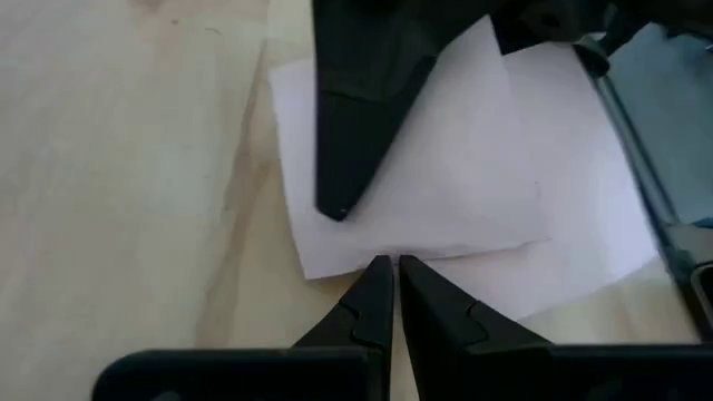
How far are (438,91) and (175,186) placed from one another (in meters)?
0.100

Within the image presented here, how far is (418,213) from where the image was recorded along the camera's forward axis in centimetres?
12.9

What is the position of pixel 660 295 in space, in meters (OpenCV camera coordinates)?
(0.156, 0.047, 0.185)

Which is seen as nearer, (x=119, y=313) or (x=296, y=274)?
(x=119, y=313)

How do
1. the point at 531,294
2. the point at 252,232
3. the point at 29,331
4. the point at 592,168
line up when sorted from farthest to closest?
the point at 592,168 > the point at 531,294 > the point at 252,232 > the point at 29,331

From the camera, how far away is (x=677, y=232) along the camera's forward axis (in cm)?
21.1

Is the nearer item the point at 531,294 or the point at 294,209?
the point at 294,209

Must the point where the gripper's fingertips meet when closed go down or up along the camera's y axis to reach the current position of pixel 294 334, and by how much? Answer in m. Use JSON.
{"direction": "down", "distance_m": 0.023}

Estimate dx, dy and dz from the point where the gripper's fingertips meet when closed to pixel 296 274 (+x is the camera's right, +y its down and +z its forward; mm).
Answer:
(-32, 5, 17)

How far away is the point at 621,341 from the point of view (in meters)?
0.162

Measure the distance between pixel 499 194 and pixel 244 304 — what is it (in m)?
0.098

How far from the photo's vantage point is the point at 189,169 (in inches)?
5.18

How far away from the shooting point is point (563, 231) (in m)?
0.184

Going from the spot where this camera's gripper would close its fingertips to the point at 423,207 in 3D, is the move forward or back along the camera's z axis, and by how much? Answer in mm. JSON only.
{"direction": "forward", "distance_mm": 19}

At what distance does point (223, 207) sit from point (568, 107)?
0.774 feet

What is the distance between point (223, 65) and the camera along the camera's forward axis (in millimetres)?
161

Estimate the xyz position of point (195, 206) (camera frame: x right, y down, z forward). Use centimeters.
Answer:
(-5.7, 0.1, 12.6)

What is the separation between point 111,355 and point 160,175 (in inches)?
2.34

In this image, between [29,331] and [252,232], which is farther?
[252,232]

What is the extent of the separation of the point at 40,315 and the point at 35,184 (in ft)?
0.138

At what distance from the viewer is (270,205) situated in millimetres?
136

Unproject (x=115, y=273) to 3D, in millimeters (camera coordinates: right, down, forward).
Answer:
(-73, 21, 108)

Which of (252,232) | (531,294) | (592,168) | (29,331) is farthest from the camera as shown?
(592,168)

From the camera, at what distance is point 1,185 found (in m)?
0.109

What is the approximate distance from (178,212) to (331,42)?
76 millimetres

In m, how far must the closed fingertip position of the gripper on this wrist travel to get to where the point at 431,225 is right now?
0.027

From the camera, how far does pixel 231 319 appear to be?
11.2 centimetres
